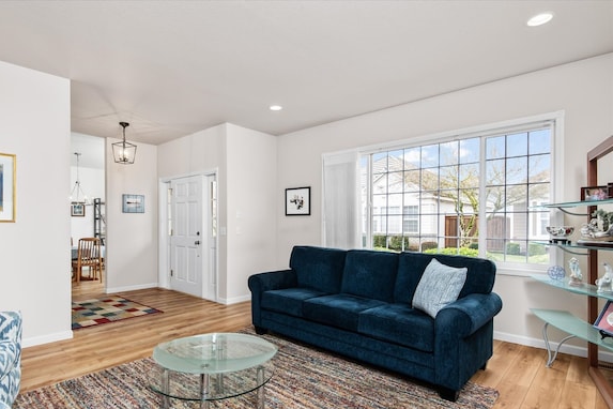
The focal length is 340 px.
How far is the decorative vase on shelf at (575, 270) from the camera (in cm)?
271.7
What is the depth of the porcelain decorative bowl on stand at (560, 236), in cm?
286.3
